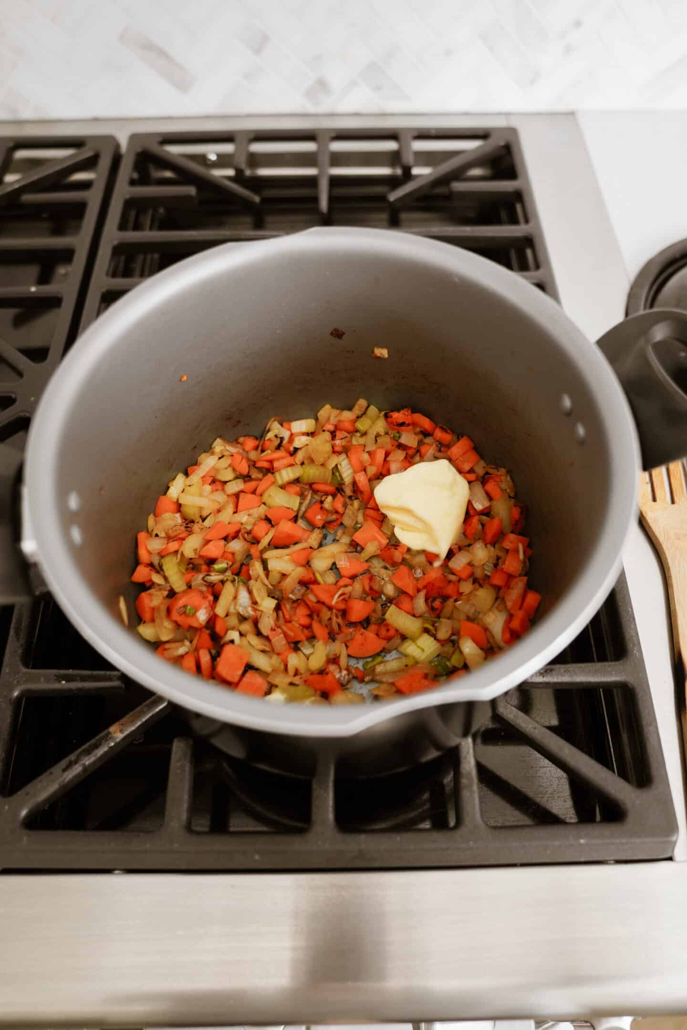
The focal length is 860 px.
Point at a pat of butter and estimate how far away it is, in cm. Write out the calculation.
Pixel: (425, 505)
Endpoints: (410, 467), (445, 556)
Apparent size = sqrt((445 - 410)^2 + (556 - 467)^2) = 96 px
True size: about 4.9 cm
Distance from the camera = focal length * true size / apparent size = 860 * 4.9 / 96 = 43.9 cm
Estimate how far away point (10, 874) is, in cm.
34.7
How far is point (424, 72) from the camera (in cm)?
52.6
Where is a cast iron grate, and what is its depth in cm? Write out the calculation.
Pixel: (312, 195)
Endpoints: (110, 207), (526, 187)
Apparent size = sqrt((526 - 110)^2 + (207 - 187)^2) = 416 px
True size: about 25.5 cm
Distance from the camera = focal length * true size / apparent size = 860 * 25.5 / 416 = 52.7 cm
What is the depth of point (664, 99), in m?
0.56
